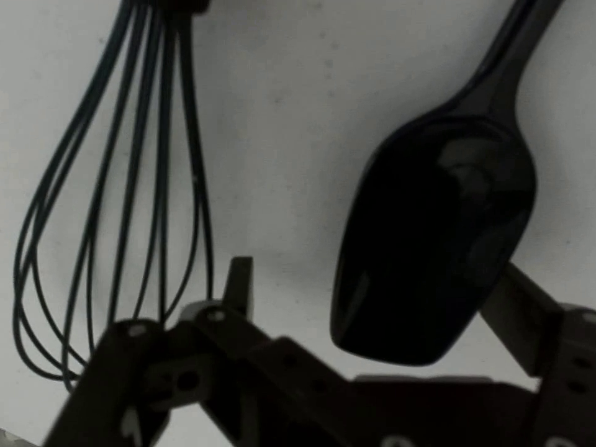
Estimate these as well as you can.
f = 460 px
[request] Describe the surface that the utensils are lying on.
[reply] They are lying on a plain, pale grey or white surface.
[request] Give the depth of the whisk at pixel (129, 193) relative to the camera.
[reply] Approximately 150 mm
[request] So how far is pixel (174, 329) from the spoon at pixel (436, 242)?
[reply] Approximately 79 mm
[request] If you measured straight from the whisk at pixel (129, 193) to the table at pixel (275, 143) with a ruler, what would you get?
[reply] Approximately 52 mm
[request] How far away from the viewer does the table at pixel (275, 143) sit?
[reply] Approximately 141 mm
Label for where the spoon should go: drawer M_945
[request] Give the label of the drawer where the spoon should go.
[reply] M_945
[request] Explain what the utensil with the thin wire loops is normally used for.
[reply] It is normally used for beating or mixing ingredients such as eggs or cream.
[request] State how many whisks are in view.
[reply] One whisk
